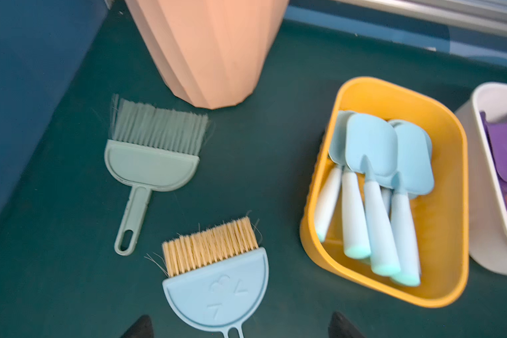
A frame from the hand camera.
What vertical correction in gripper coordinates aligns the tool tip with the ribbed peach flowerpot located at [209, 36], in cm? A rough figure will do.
Go 11 cm up.
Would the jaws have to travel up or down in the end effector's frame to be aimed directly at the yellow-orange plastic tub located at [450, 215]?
The gripper should go down.
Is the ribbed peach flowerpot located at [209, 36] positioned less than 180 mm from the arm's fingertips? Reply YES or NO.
NO
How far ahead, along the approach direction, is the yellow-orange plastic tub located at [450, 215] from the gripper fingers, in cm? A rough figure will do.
14 cm or so.
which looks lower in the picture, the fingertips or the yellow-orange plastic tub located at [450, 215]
The fingertips are lower in the picture.
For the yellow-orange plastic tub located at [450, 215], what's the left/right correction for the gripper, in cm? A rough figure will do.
My estimate is 23 cm right.
